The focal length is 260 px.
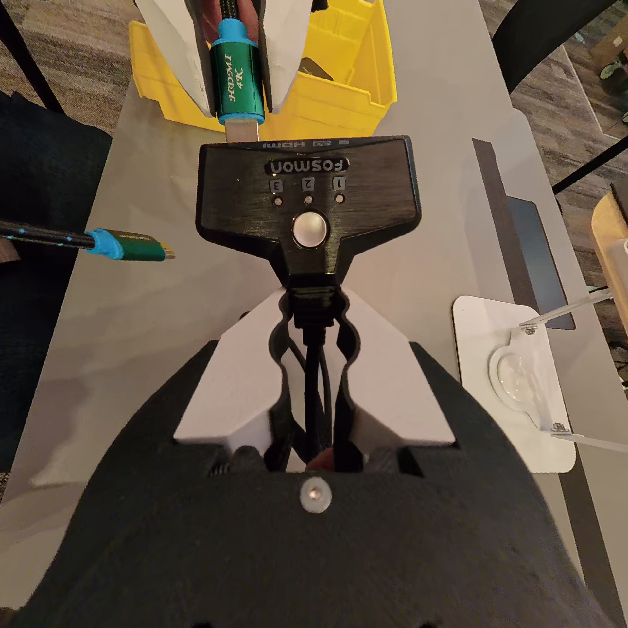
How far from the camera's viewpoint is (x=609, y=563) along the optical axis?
0.320 meters

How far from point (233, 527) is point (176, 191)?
0.360 meters

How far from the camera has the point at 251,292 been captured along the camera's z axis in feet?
0.997

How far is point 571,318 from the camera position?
43.8 cm

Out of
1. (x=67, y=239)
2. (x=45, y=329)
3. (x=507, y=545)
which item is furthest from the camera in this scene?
(x=45, y=329)

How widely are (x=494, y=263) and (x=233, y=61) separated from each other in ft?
1.508

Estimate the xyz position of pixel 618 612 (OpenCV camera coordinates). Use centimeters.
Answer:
(35.2, 34.5, 30.5)

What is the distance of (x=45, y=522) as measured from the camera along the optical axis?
203 mm

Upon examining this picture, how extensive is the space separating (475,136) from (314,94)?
1.320 ft

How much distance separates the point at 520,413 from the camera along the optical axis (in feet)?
1.139

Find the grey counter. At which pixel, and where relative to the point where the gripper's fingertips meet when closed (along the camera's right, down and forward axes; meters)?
(135,322), offset (-0.177, 0.023, 0.109)

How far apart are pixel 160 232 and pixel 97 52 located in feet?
5.265

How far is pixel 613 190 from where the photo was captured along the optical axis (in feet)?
0.812

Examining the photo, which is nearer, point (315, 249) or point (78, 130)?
point (315, 249)

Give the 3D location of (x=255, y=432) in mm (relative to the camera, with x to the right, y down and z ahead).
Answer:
(-15, 30, 67)

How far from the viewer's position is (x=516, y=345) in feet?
1.235

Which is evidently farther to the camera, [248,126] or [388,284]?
[388,284]

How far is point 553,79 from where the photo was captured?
2339 millimetres

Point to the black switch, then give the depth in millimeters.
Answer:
[307, 200], 113 millimeters
